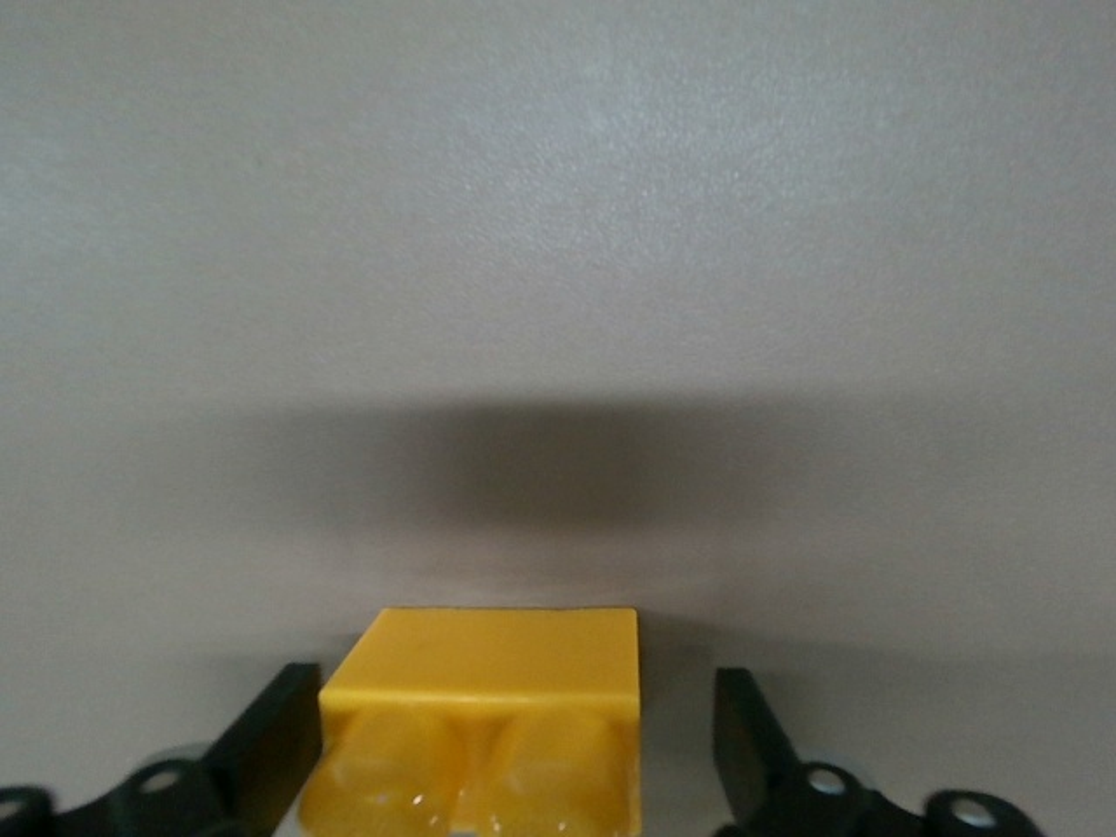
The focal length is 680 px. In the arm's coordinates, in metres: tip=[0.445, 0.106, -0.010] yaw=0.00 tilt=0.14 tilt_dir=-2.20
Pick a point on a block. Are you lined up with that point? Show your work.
Block: at (489, 656)
Spot straight below the gripper: (521, 681)
Gap right in the picture ≈ -0.004 m
Gap up in the picture ≈ 0.018 m
Picture right, in the arm's axes = (cos(yaw), sin(yaw)) = (cos(0.00), sin(0.00)) = (1.000, 0.000)
Picture up, in the arm's axes = (-sin(yaw), cos(yaw)) = (0.000, 1.000)
Move = gap right * picture right + gap up * picture up = -0.004 * (1.000, 0.000) + 0.018 * (0.000, 1.000) = (-0.004, 0.018) m
Target = tip + move = (0.445, 0.106) + (-0.004, 0.018) = (0.441, 0.124) m
Distance to move = sqrt((-0.004)^2 + 0.018^2) = 0.018 m
Lined up (within 0.02 m)? 0.018 < 0.02, so yes
